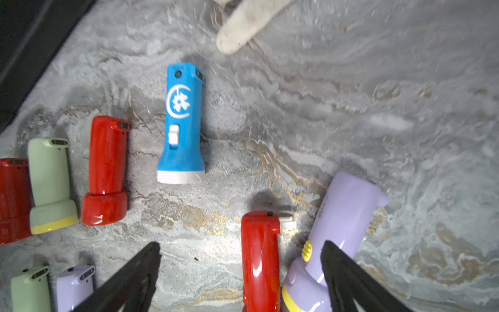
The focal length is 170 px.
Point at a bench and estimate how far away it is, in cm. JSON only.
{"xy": [377, 122], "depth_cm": 16.4}
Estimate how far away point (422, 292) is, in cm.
15.9
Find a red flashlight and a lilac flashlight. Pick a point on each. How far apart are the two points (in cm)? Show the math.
Red flashlight: at (260, 256), depth ≈ 16.3 cm
Lilac flashlight: at (345, 216), depth ≈ 14.4 cm
Gap in the image plane ≈ 8.0 cm
Depth gap = 16.3 - 14.4 = 1.9 cm
Straight-line distance = √(gap in the image plane² + depth gap²) = √(8.0² + 1.9²) = 8.2 cm
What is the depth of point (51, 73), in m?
0.269
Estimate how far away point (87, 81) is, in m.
0.251
